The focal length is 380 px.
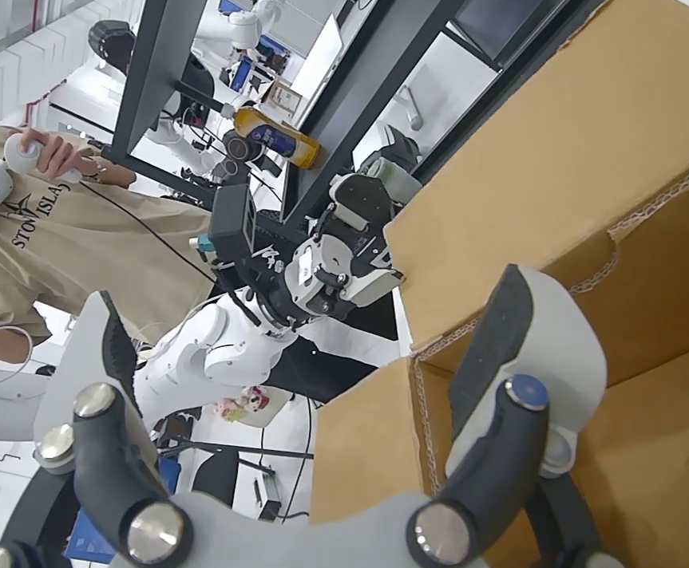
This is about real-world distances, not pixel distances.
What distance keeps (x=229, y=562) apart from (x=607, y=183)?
0.698 feet

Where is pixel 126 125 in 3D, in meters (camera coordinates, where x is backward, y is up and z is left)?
(-0.582, 0.249, 0.351)

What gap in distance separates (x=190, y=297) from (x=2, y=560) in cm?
76.4

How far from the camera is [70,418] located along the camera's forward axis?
7.8cm

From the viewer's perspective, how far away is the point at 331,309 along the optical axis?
0.335m

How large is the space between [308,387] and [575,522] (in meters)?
0.867

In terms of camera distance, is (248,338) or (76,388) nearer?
(76,388)

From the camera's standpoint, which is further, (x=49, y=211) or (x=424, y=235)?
(x=49, y=211)

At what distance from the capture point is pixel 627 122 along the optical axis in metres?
0.185

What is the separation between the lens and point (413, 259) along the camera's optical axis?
304mm

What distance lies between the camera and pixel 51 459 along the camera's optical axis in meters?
0.073

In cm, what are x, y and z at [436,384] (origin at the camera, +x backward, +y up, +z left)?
(-26.5, -6.8, -6.0)

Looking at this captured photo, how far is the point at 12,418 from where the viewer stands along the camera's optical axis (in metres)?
0.439

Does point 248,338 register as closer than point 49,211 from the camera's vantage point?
Yes

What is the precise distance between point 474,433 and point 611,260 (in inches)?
6.69

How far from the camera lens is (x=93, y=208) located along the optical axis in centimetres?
74.5

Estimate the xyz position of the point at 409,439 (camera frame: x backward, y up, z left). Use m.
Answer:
(-0.243, -0.095, -0.038)

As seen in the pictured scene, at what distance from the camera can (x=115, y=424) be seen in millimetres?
73

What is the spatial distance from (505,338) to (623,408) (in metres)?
0.276

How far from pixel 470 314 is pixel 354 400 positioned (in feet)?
0.388

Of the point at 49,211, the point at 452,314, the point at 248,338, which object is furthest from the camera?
the point at 49,211

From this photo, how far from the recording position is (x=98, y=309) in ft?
0.329

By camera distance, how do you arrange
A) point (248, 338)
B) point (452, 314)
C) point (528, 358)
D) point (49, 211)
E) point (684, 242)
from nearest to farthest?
1. point (528, 358)
2. point (684, 242)
3. point (452, 314)
4. point (248, 338)
5. point (49, 211)
